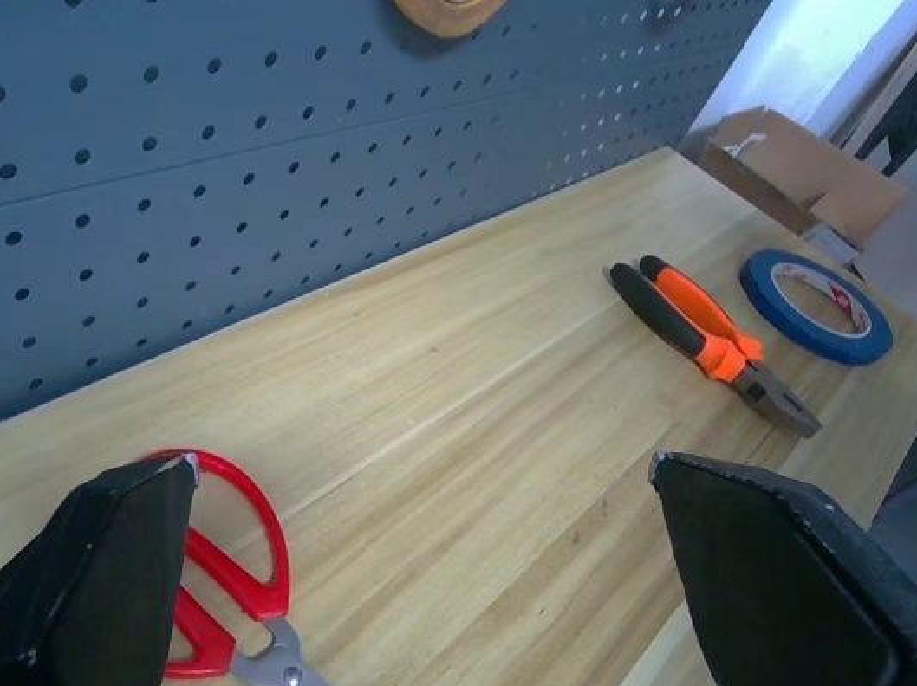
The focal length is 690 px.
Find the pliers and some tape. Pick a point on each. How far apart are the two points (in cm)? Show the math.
Pliers: pixel (671, 304), depth ~ 43.0 cm
Tape: pixel (864, 345), depth ~ 47.7 cm
Offset across the image ~ 16.0 cm
Depth offset = 47.7 - 43.0 = 4.7 cm
Distance = sqrt(offset across the image**2 + depth offset**2) = sqrt(16.0**2 + 4.7**2) = 16.7 cm
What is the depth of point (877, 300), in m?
0.558
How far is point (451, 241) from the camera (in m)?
0.433
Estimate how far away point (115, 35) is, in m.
0.201
